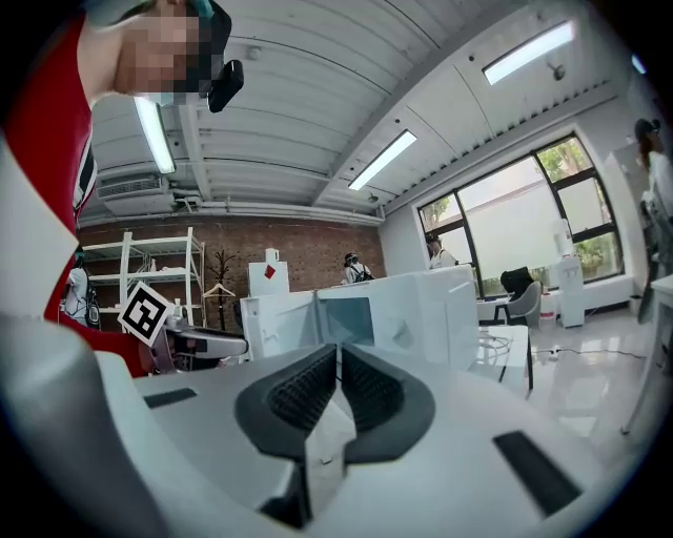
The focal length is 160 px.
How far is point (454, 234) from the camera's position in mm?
2557

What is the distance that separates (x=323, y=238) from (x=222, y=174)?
205.2 cm

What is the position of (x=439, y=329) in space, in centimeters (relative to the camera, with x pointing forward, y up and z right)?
(20.8, -9.5, 15.3)

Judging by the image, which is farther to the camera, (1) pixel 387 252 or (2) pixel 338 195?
(1) pixel 387 252

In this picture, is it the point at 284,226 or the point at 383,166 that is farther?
the point at 284,226

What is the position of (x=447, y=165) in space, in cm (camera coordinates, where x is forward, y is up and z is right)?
(220.5, 180.1, 193.8)

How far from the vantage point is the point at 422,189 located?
2702 millimetres

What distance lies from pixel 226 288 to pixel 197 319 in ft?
2.115

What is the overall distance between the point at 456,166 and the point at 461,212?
82.6 cm

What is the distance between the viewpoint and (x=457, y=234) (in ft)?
8.224

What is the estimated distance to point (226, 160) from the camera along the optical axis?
1.590 meters

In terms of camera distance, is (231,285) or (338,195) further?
(338,195)

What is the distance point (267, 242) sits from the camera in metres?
2.591

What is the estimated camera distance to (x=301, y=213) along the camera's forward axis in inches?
107.50

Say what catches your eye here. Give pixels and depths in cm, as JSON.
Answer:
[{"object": "microwave", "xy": [389, 316], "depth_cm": 23.7}]

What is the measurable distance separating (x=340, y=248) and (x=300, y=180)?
1524 mm

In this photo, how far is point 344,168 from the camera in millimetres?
2006

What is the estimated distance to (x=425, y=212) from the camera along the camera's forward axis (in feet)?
9.961
